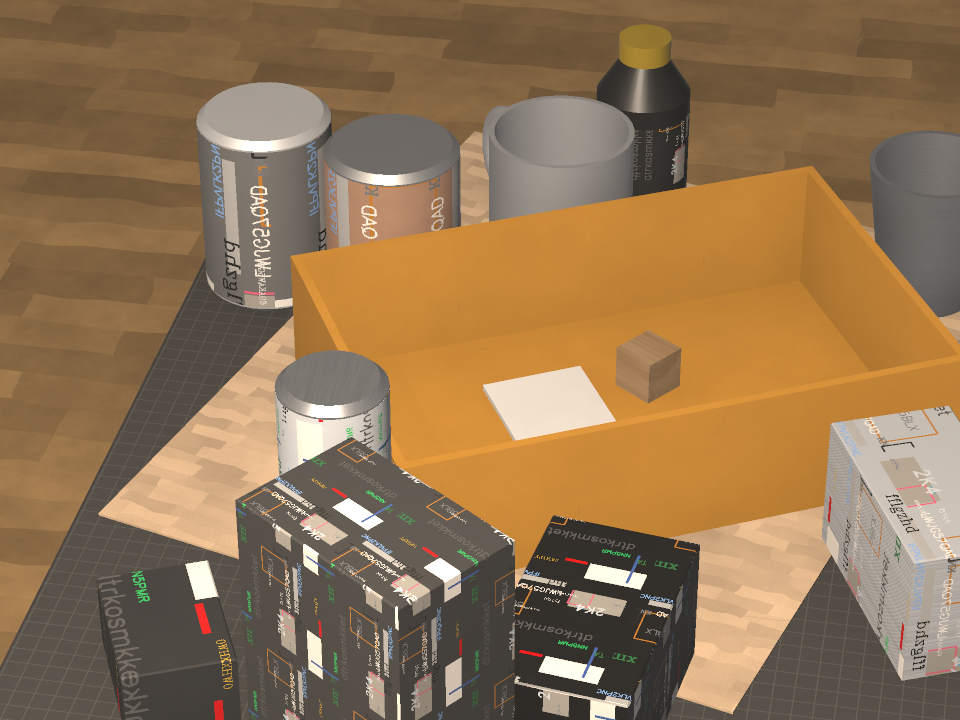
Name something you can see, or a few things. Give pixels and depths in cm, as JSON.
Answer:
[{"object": "box", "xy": [603, 624], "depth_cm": 128.2}, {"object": "tile", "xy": [547, 403], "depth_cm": 152.9}]

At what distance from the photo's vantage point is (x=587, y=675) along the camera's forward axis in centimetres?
125.3

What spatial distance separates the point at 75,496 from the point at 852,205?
0.882m

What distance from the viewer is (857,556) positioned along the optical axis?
1.389m

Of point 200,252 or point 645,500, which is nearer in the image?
point 645,500

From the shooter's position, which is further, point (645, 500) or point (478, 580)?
point (645, 500)

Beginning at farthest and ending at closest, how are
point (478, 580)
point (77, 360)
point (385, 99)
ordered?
point (385, 99)
point (77, 360)
point (478, 580)

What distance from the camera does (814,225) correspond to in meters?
1.597

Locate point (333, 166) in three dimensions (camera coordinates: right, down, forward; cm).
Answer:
(-7.8, -10.3, 153.5)

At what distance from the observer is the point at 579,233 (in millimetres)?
1566

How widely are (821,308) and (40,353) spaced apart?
1253 millimetres

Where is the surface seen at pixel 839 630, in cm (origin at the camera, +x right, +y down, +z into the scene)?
(17.3, 13.0, 138.4)

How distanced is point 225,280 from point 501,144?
17.4cm

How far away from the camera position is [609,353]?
1.573 m

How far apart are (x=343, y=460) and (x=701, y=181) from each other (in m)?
1.792

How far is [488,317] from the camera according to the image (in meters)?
1.578

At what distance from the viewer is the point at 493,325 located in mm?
1582

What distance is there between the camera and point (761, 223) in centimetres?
160.2
